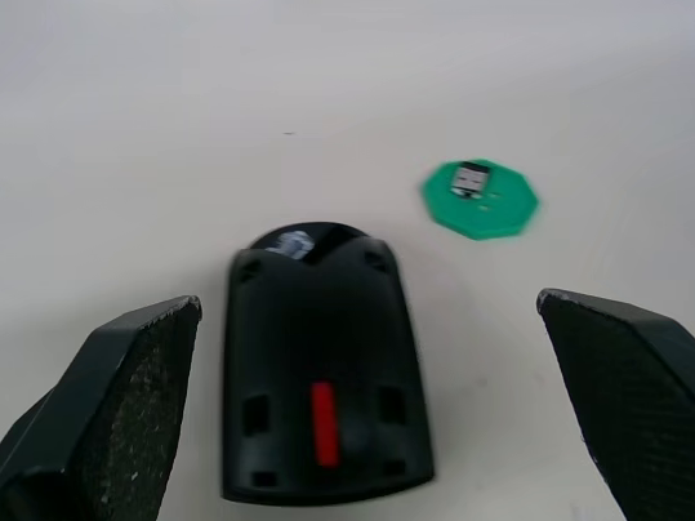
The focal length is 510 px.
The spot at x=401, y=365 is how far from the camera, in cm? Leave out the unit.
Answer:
14.6
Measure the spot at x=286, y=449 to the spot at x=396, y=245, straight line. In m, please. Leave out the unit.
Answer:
0.109
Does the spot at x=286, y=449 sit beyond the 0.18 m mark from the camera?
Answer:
No.
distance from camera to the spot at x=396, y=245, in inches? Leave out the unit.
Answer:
8.5
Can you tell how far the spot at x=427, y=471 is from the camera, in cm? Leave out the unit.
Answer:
12.9
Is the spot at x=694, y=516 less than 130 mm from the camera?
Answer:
Yes.
